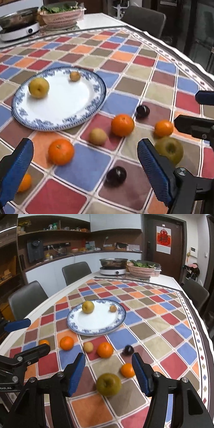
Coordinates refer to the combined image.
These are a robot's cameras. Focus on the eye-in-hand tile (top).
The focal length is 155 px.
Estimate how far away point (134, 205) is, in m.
0.17
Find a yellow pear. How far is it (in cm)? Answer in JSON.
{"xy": [38, 87], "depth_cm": 32.5}
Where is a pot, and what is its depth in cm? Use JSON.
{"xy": [18, 17], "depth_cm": 67.5}
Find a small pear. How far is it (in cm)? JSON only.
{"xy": [98, 136], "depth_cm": 23.9}
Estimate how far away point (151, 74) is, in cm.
40.1
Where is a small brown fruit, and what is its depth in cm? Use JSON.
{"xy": [74, 76], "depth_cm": 37.6}
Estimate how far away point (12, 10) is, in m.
1.54
